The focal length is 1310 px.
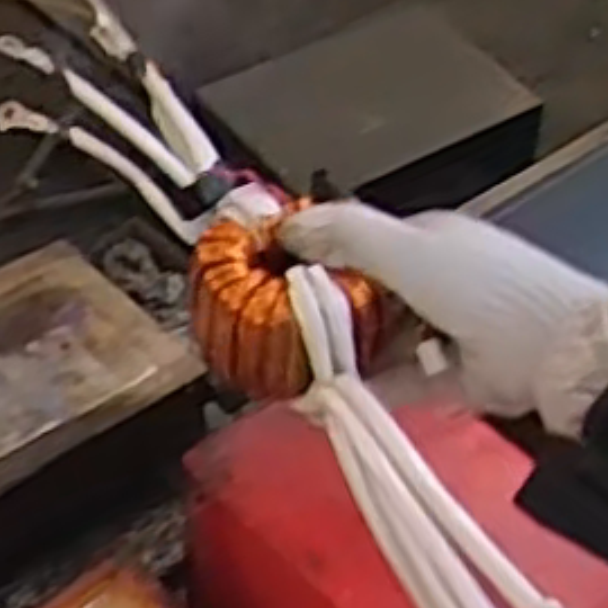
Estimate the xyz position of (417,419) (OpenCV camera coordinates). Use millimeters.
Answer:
(57, 58, 654)

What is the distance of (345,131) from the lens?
932 mm

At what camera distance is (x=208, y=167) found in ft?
1.93

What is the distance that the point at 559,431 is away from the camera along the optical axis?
517mm

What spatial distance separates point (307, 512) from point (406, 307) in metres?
0.13

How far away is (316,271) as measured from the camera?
1.759 feet

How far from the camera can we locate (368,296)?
537 millimetres

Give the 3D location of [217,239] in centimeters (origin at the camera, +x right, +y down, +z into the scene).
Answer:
(-3.6, -2.6, 55.6)

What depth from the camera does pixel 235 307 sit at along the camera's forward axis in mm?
535

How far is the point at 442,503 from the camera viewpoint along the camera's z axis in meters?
0.47

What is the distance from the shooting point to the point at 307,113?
968mm

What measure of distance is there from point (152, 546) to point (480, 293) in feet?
0.98

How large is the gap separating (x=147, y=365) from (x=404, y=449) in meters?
0.28

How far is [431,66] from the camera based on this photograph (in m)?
1.02

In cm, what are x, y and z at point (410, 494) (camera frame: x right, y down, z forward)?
(4.0, 7.1, 48.2)
